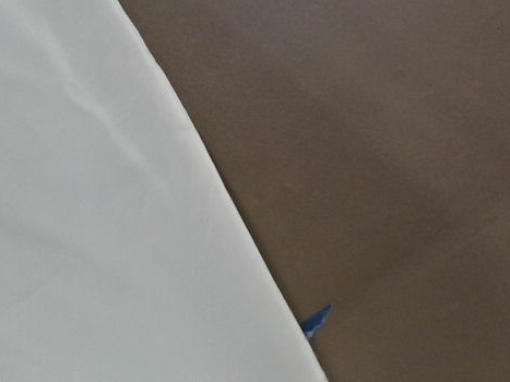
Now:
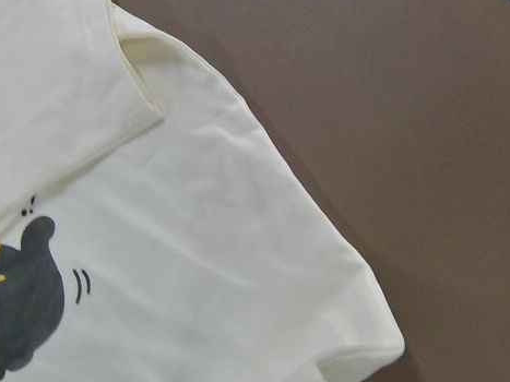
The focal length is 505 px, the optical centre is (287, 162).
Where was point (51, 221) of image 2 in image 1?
out of view
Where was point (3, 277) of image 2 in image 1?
out of view
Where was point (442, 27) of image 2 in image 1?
out of view
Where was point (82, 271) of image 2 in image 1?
out of view
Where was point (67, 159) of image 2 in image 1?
out of view
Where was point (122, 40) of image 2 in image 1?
out of view
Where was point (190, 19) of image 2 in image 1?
out of view
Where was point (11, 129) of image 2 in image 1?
out of view
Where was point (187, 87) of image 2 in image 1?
out of view
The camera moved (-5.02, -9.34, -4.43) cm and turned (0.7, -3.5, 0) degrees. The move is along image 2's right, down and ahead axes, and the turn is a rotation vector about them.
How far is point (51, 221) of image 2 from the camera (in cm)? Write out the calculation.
In image 1: out of view, so can't triangulate
Depth by eye ~ 33.5 cm
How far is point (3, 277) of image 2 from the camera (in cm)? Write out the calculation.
In image 1: out of view, so can't triangulate
Depth by eye ~ 33.9 cm
